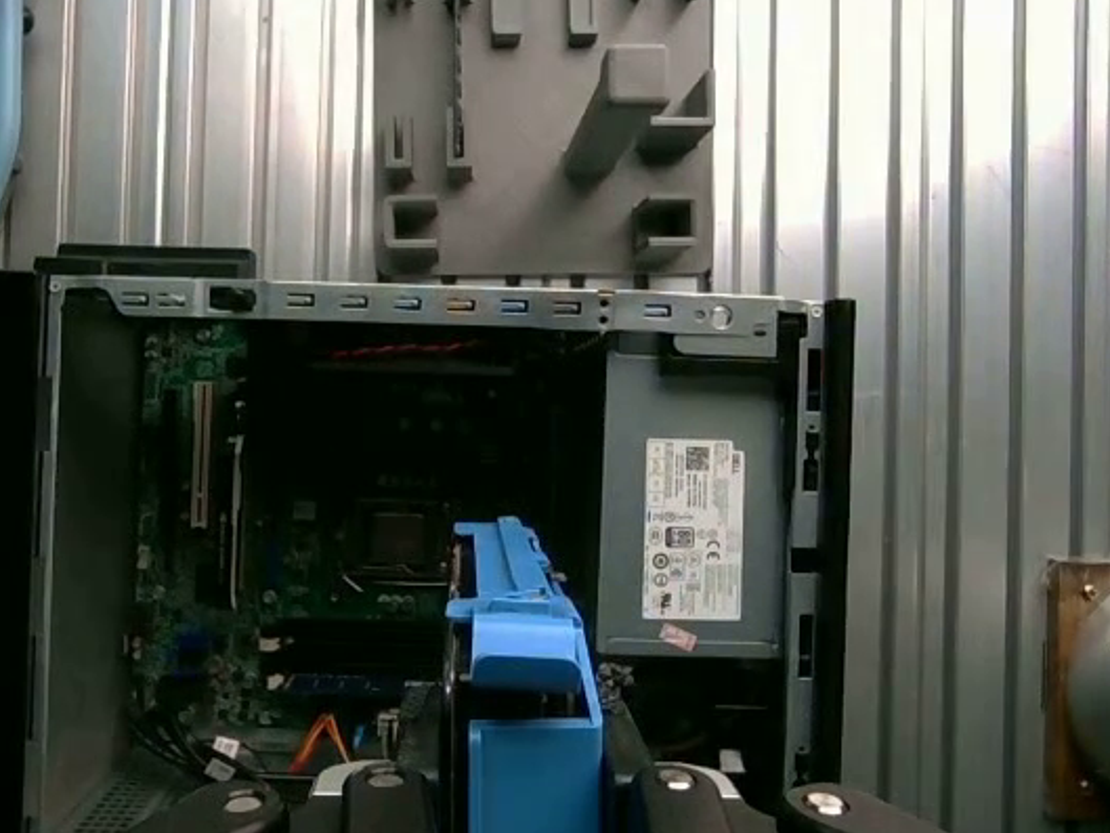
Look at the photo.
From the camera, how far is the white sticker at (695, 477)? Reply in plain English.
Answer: Measured from the camera, the white sticker at (695, 477) is 36 centimeters away.
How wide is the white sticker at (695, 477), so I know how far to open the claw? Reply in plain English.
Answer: The span of the white sticker at (695, 477) from edge to edge is 4 centimeters.
